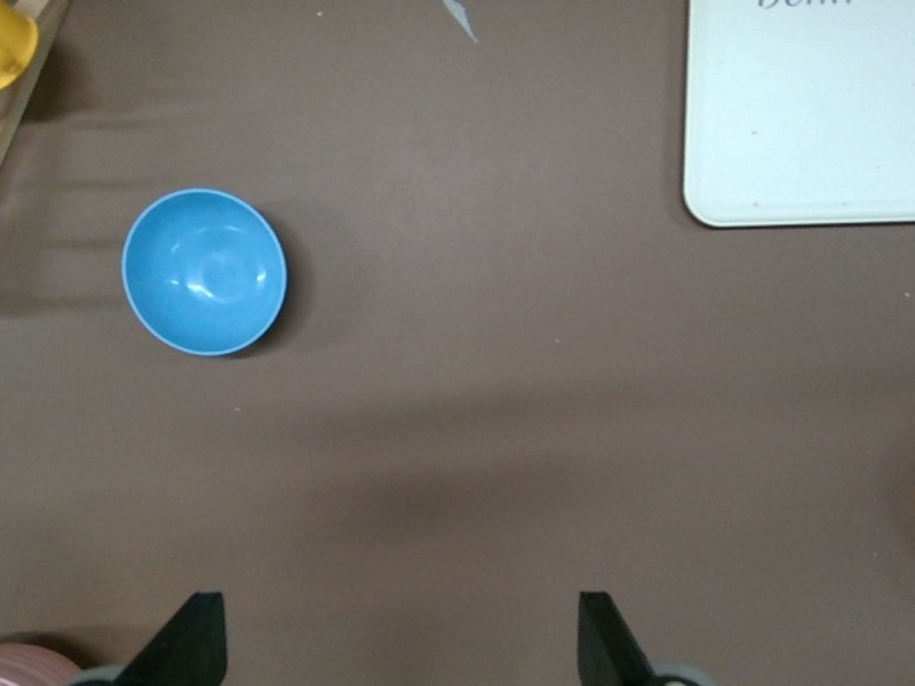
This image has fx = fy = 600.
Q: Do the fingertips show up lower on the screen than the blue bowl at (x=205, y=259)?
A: Yep.
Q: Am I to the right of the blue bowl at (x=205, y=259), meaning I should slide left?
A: Yep
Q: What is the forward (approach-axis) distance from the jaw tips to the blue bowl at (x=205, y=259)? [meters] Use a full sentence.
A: In the pointing direction, the distance still to close between the jaws and the blue bowl at (x=205, y=259) is 0.371 meters.
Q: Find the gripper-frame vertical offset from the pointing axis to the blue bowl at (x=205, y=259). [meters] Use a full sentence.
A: The gripper's vertical error to the blue bowl at (x=205, y=259), expressed in its own frame, is 0.134 meters up.
